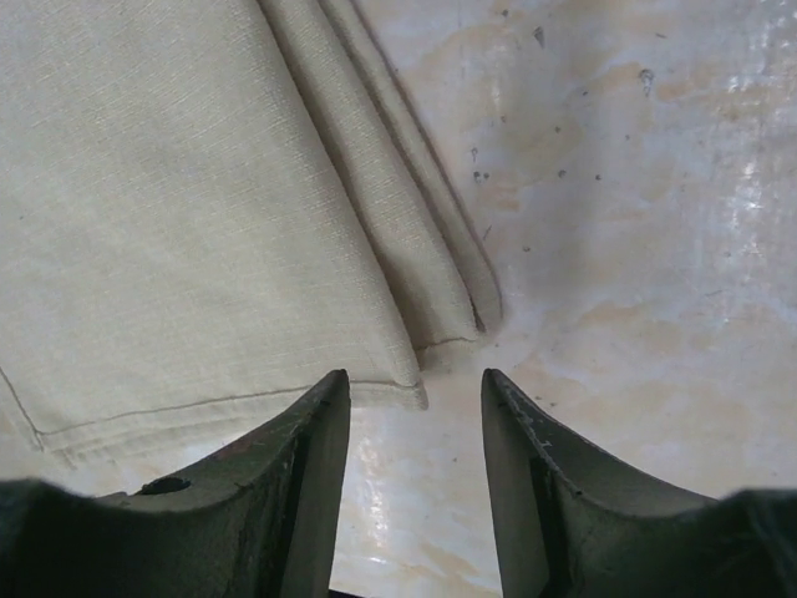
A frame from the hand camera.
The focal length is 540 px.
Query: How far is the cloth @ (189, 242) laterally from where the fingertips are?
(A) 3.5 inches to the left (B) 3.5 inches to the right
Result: A
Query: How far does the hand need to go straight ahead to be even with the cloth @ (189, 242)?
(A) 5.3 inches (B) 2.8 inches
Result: B
